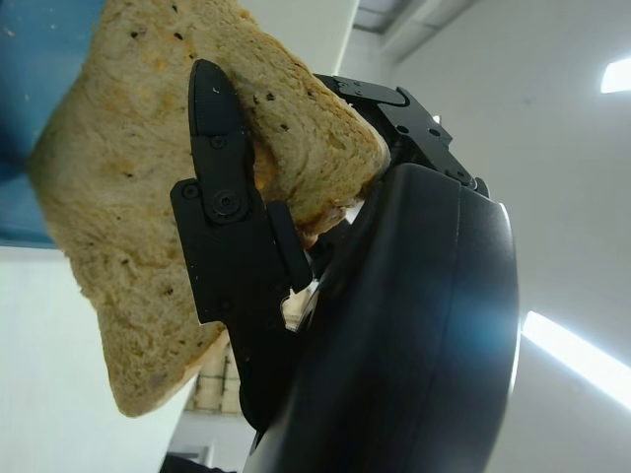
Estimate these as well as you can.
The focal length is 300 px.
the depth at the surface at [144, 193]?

168mm

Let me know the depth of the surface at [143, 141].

167mm

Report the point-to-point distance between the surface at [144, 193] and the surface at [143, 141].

29mm

